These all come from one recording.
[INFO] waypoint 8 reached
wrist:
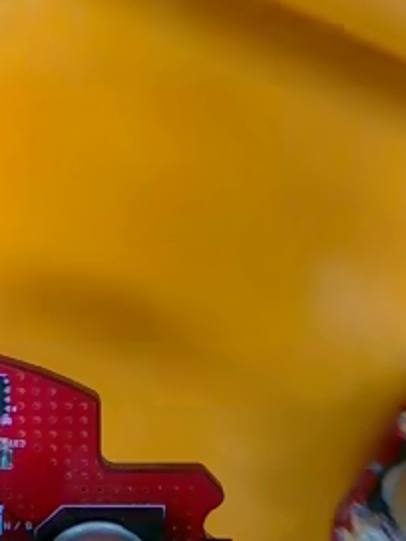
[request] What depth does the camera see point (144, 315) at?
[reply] About 0.163 m.
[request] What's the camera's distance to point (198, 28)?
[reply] About 0.136 m.
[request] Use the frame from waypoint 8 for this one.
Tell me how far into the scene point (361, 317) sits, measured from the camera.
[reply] About 0.167 m.
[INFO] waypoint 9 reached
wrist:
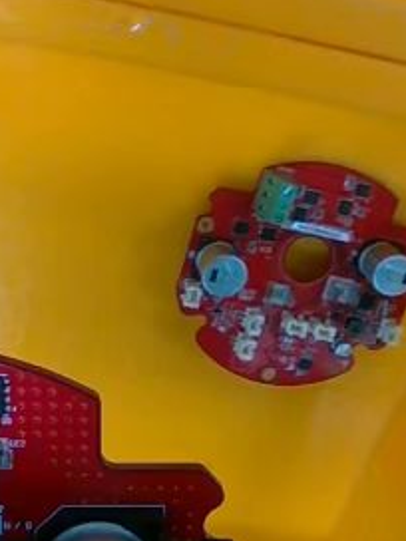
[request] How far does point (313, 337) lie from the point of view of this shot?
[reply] About 0.312 m.
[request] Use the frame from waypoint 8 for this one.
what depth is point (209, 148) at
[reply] About 0.147 m.
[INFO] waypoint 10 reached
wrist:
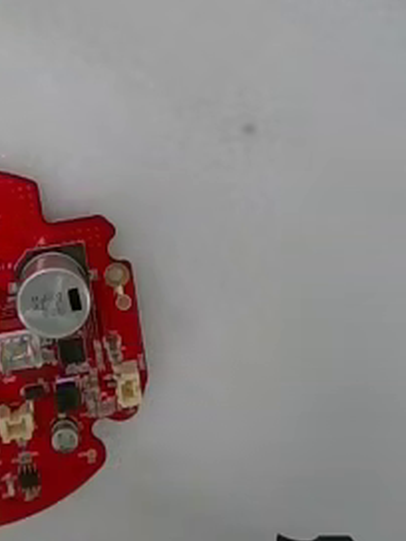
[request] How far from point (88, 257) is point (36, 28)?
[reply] About 0.054 m.
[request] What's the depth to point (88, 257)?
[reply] About 0.184 m.
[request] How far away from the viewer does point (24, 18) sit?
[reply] About 0.164 m.
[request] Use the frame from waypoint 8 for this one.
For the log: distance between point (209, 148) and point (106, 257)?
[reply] About 0.030 m.
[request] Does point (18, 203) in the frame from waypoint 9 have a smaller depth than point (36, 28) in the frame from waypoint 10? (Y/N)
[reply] N.
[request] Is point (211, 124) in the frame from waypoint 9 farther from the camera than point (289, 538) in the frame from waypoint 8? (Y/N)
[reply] Y.
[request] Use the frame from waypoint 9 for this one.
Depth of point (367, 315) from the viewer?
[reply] About 0.316 m.
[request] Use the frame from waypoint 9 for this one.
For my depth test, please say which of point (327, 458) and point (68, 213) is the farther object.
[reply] Point (327, 458).
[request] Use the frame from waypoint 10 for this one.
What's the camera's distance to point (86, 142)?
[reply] About 0.178 m.
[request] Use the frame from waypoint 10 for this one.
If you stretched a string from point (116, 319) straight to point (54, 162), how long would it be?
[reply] About 0.041 m.
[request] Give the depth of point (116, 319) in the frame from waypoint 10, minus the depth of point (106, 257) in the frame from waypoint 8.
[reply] 0.033 m.
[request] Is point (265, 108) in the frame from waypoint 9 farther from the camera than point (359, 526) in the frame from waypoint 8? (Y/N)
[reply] Y.
